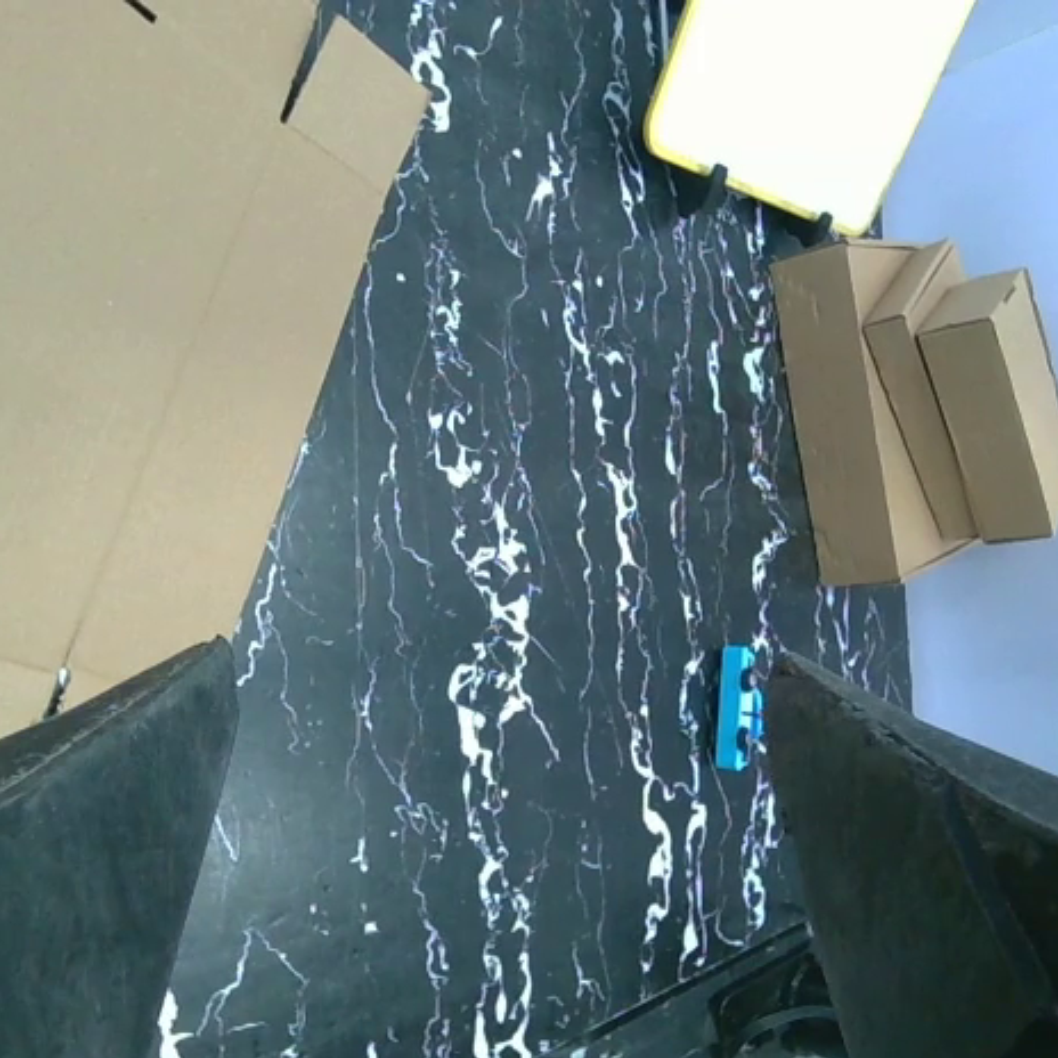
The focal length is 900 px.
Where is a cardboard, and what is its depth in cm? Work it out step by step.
Location: (874, 525)
Edges: (837, 245), (896, 580)
Size in the image = √((896 - 837)² + (580 - 245)²) = 340 px
True size ≈ 25.4 cm
Distance = focal length × true size / size in the image = 900 × 25.4 / 340 = 67.2 cm
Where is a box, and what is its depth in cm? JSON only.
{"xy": [981, 340], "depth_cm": 61.8}
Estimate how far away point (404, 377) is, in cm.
45.0
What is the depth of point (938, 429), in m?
0.67
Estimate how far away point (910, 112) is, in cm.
69.8
